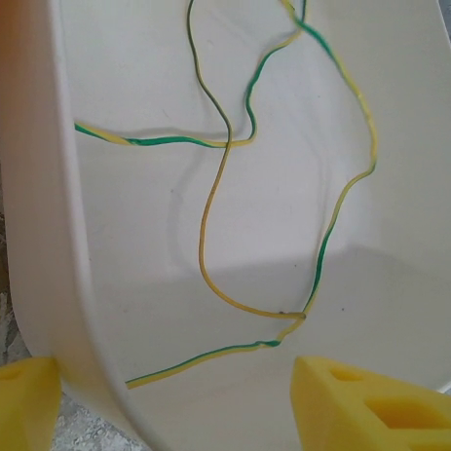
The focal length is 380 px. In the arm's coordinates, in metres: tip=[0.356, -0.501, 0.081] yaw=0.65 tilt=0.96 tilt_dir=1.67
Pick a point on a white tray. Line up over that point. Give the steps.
White tray: pixel (111, 296)
Where the gripper would land: (78, 372)
Error right in the picture ~ 0.010 m
Error up in the picture ~ 0.029 m
Picture right, in the arm's axes = (cos(yaw), sin(yaw)) = (cos(0.65), sin(0.65)) = (0.796, 0.605)
Picture up, in the arm's axes = (-sin(yaw), cos(yaw)) = (-0.605, 0.796)
Move = error right * picture right + error up * picture up = 0.010 * (0.796, 0.605) + 0.029 * (-0.605, 0.796) = (-0.010, 0.029) m
Goal = tip + move = (0.356, -0.501) + (-0.010, 0.029) = (0.346, -0.472) m
Length of the move = sqrt((-0.010)**2 + 0.029**2) = 0.031 m
Lined up to begin with (within 0.02 m)? 0.031 >= 0.02, so no
